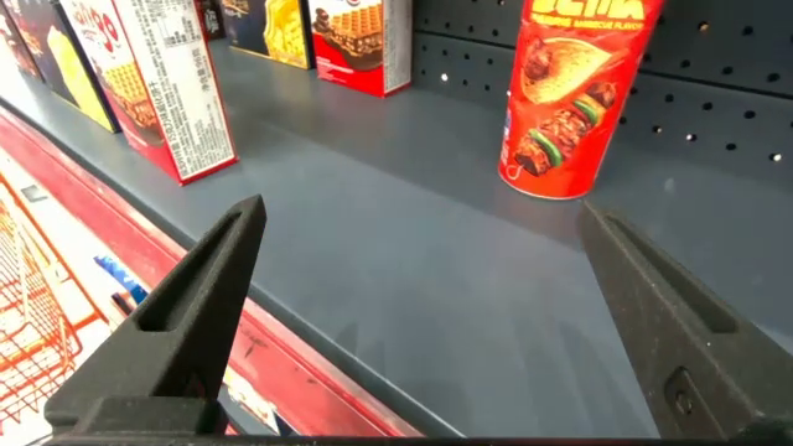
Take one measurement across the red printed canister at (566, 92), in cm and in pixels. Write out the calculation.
True size ~ 7.4 cm
Endpoints: (510, 83), (624, 102)
Size in pixels = sqrt((624 - 510)**2 + (102 - 83)**2) = 116 px
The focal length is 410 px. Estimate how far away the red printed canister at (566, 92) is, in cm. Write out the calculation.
Depth = focal length * true size / size in pixels = 410 * 7.4 / 116 = 26.2 cm
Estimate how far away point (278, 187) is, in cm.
31.8
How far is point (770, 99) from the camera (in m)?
0.316
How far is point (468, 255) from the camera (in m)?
0.263
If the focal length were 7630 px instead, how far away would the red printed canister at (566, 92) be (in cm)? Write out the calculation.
Depth = focal length * true size / size in pixels = 7630 * 7.4 / 116 = 486.7 cm
